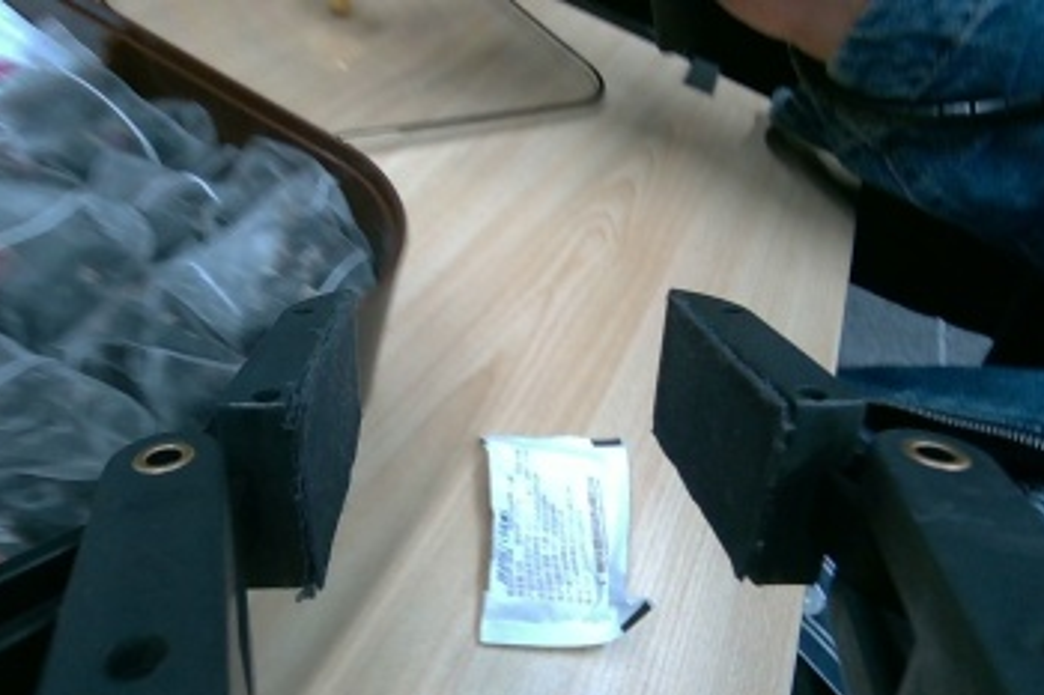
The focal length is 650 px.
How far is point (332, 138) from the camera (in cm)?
18.2
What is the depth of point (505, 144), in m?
0.326
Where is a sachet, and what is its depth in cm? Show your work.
Pixel: (556, 541)
Opposite edges: (563, 436), (563, 648)
Size in the image = 648 - 436 = 212 px
Actual size ≈ 6.6 cm
Depth = focal length × actual size / size in the image = 650 × 6.6 / 212 = 20.2 cm
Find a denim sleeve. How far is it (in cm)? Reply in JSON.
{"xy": [967, 120], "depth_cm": 30.1}
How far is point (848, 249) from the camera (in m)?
0.341
